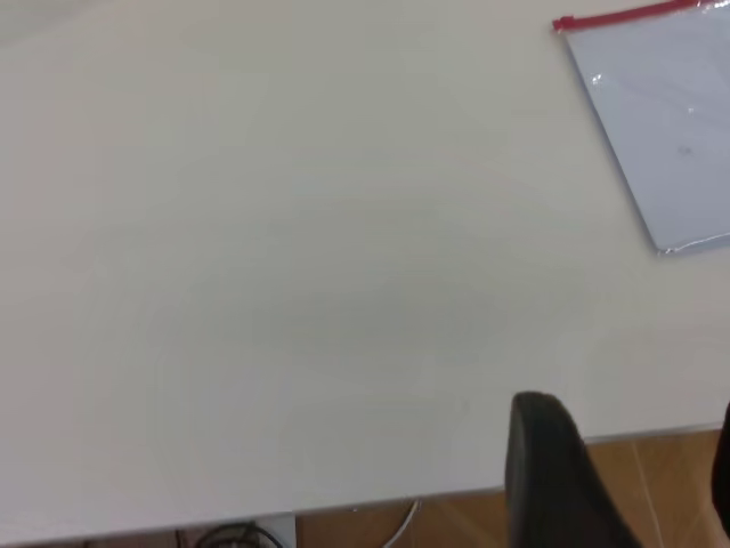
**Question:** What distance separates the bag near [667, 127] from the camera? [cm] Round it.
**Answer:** Its depth is about 56 cm.

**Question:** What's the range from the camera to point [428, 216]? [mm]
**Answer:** 541 mm.

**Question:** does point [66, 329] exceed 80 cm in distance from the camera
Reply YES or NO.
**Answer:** NO

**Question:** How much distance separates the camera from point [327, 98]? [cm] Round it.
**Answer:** Depth: 59 cm.

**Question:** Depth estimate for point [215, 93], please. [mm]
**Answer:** 601 mm or so.

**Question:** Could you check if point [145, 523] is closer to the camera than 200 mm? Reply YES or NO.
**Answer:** NO

